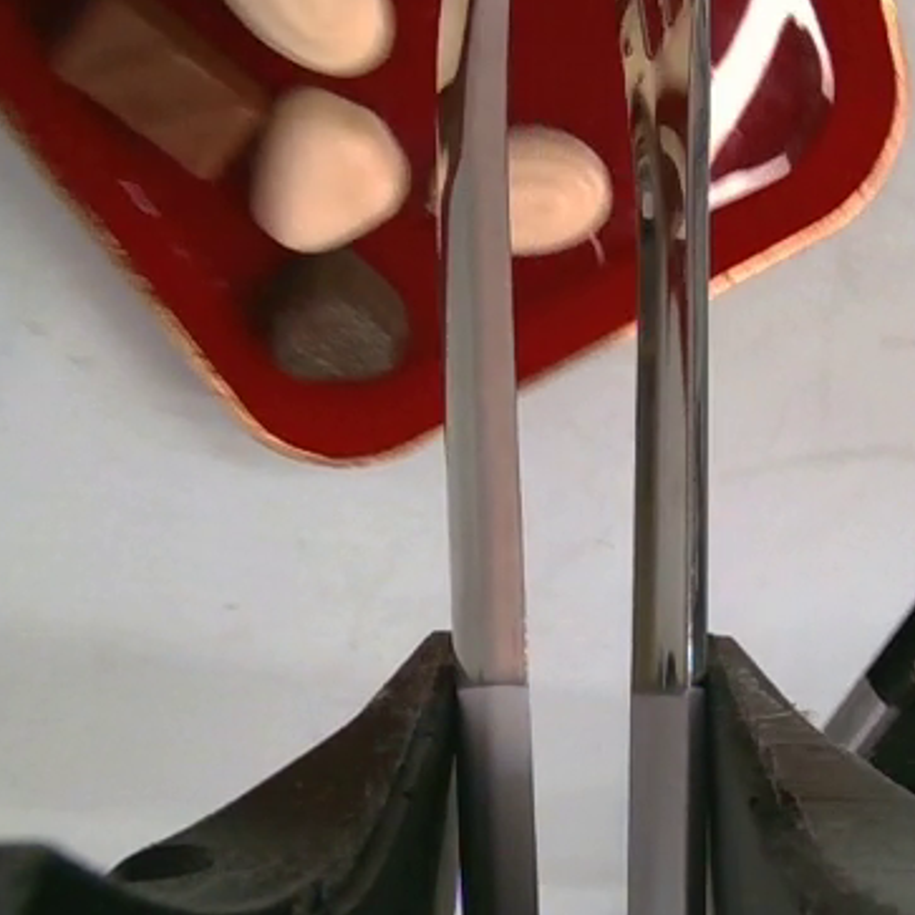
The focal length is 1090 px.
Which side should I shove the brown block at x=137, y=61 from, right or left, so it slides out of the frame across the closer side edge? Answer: right
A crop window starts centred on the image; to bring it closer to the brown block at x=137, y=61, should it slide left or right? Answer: left
